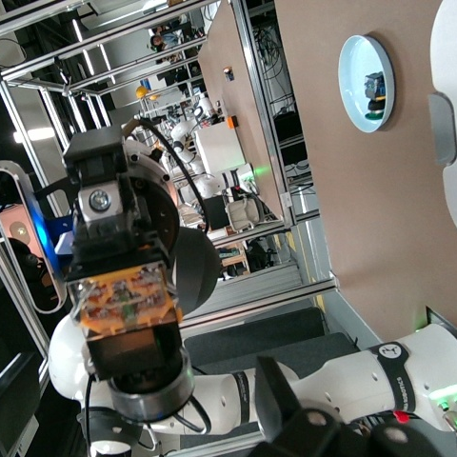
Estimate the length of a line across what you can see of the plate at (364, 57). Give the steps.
True size ≈ 17.9 cm
Edge pixels: (366, 36), (366, 131)
Apparent size = 131 - 36 = 95 px
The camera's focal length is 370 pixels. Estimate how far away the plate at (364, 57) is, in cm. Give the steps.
Distance from the camera = focal length * true size / apparent size = 370 * 17.9 / 95 = 69.7 cm
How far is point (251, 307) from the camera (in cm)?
129.6
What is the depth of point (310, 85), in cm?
102.9
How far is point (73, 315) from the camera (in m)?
0.196
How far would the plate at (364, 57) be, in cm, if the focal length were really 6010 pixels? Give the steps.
Distance from the camera = focal length * true size / apparent size = 6010 * 17.9 / 95 = 1132.4 cm
